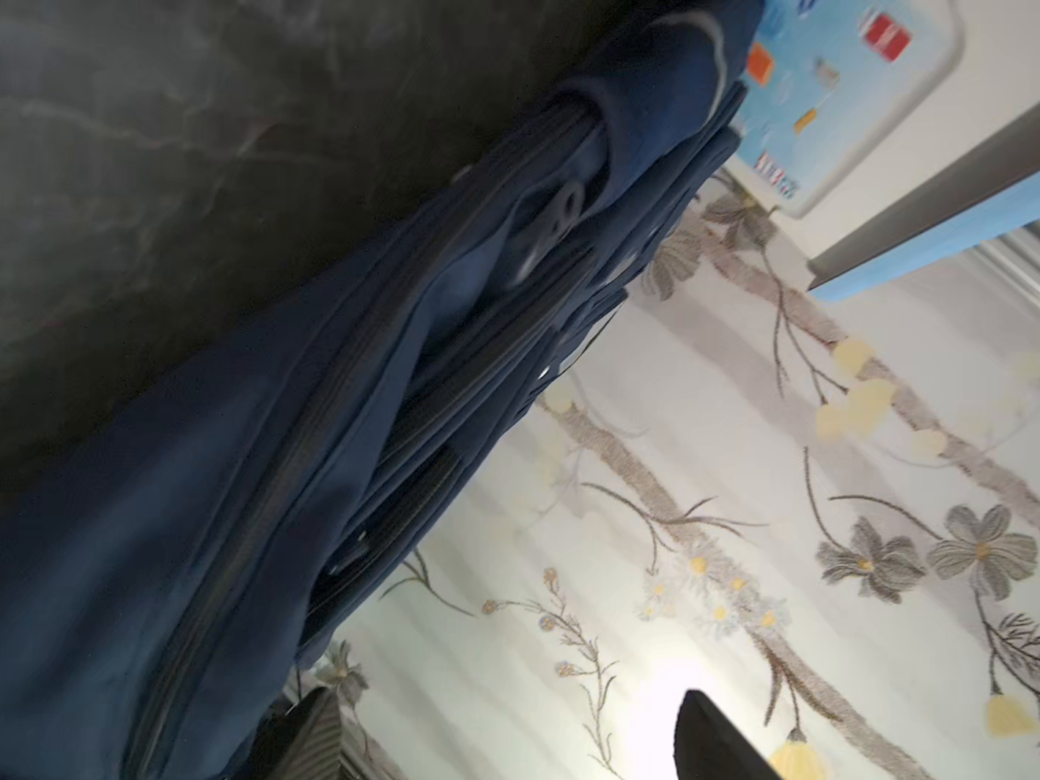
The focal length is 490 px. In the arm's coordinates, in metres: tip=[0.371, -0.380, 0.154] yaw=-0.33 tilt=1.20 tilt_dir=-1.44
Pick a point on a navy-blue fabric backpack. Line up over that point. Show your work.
Navy-blue fabric backpack: at (94, 652)
Where the gripper would land: (260, 475)
Error right in the picture ≈ -0.050 m
Error up in the picture ≈ -0.008 m
Picture right, in the arm's axes = (cos(yaw), sin(yaw)) = (cos(-0.33), sin(-0.33)) = (0.946, -0.324)
Picture up, in the arm's axes = (-sin(yaw), cos(yaw)) = (0.324, 0.946)
Move = error right × picture right + error up × picture up = -0.050 × (0.946, -0.324) + (-0.008) × (0.324, 0.946) = (-0.050, 0.009) m
New position = tip + move = (0.371, -0.380) + (-0.050, 0.009) = (0.321, -0.371) m
Distance to move = √((-0.050)² + 0.009²) = 0.051 m
Already lined up (within 0.02 m)? 0.051 ≥ 0.02, so no
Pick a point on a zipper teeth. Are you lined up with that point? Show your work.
Zipper teeth: at (207, 600)
Where the gripper would land: (260, 475)
Error right in the picture ≈ -0.029 m
Error up in the picture ≈ -0.010 m
Picture right, in the arm's axes = (cos(yaw), sin(yaw)) = (cos(-0.33), sin(-0.33)) = (0.946, -0.324)
Picture up, in the arm's axes = (-sin(yaw), cos(yaw)) = (0.324, 0.946)
Move = error right × picture right + error up × picture up = -0.029 × (0.946, -0.324) + (-0.010) × (0.324, 0.946) = (-0.031, 0.000) m
New position = tip + move = (0.371, -0.380) + (-0.031, 0.000) = (0.340, -0.380) m
Distance to move = √((-0.031)² + 0.000²) = 0.031 m
Lined up (within 0.02 m)? 0.031 ≥ 0.02, so no
